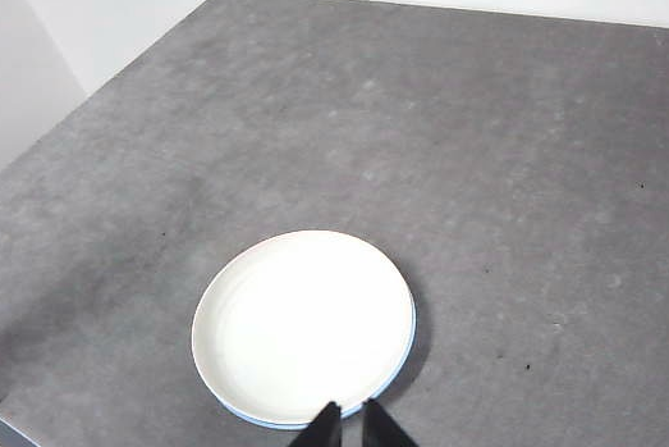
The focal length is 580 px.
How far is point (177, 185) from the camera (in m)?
0.724
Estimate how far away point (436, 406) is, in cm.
47.4
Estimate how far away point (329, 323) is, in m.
0.536
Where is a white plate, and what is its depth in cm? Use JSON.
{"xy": [303, 324], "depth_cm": 54.1}
